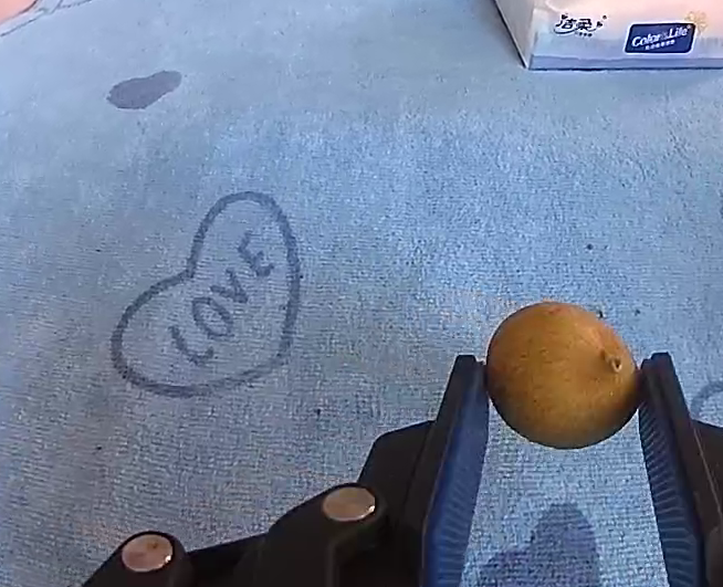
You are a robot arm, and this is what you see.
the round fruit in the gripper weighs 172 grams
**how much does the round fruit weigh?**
the round fruit weighs 172 grams.

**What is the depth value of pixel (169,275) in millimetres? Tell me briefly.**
Close to 221 mm.

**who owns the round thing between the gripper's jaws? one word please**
unknown

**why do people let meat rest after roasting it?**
resting lets the juices settle so the meat stays moist when it's sliced.

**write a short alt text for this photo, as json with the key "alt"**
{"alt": "a robot gripper holding a round brownish-yellow fruit, with a heart drawing and a pack nearby"}

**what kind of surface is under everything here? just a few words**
a light blue, fuzzy cloth

